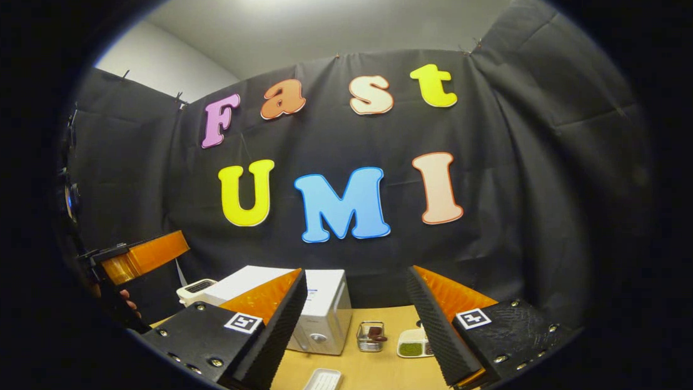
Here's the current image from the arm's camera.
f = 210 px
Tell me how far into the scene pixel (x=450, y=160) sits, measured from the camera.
Approx. 0.707 meters.
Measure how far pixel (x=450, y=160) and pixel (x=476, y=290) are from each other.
Approx. 0.637 meters.
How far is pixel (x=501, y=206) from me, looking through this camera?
Approx. 0.624 meters.
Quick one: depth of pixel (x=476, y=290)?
Approx. 0.628 meters.
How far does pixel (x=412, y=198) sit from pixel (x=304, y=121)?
Approx. 0.558 meters.
